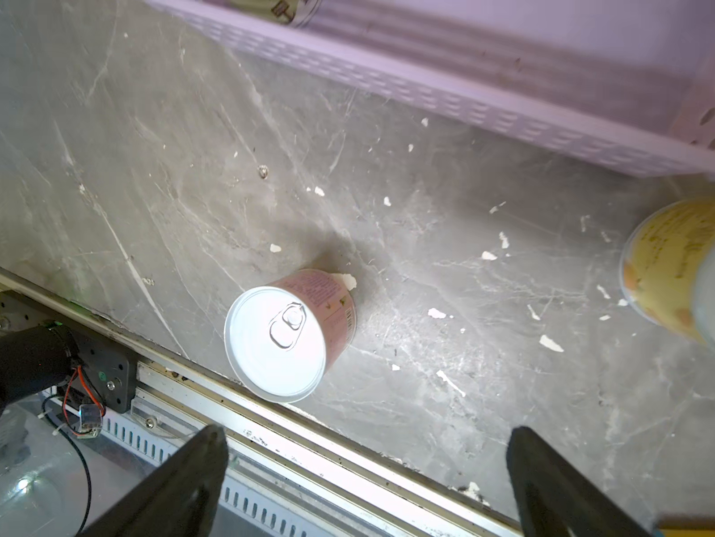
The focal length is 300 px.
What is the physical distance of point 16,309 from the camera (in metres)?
0.349

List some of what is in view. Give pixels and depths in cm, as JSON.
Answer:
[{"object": "pink can", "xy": [279, 339], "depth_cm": 20.1}, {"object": "yellow can", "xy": [683, 287], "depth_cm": 13.8}]

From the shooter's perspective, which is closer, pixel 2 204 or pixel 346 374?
pixel 346 374

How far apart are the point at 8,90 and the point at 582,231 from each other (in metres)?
0.543

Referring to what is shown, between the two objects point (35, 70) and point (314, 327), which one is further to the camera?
point (35, 70)

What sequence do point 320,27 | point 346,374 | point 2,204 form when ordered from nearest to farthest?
point 320,27 → point 346,374 → point 2,204

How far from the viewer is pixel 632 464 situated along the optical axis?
209mm

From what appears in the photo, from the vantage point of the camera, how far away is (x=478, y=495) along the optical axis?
0.245 metres

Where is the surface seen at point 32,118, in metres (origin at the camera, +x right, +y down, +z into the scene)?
(-0.335, -0.144, 0.313)

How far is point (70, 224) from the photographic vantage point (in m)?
0.324

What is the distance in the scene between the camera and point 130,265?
0.310m

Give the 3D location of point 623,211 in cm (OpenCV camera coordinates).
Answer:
(16.5, -3.3, 18.6)

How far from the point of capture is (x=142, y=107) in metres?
0.273

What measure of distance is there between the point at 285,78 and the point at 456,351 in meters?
0.234

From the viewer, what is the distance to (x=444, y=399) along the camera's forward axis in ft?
0.786

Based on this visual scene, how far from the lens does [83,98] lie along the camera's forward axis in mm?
290

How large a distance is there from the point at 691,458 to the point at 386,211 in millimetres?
257

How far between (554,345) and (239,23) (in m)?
0.262
